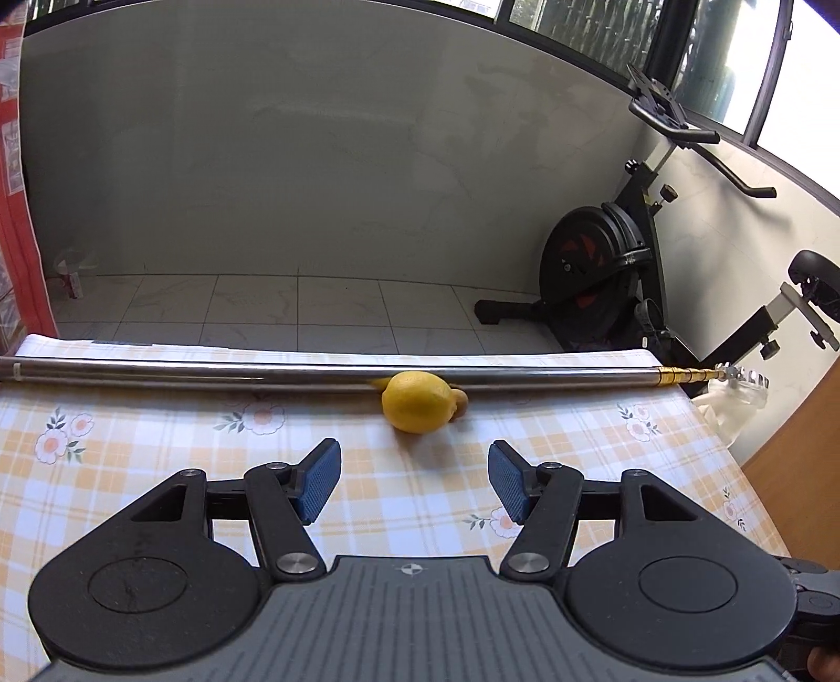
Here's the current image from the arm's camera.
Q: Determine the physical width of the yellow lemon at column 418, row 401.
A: about 6.2 cm
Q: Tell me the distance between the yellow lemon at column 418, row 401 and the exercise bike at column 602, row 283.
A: about 103.0 cm
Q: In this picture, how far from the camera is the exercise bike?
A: about 112.7 cm
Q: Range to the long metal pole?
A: about 33.5 cm
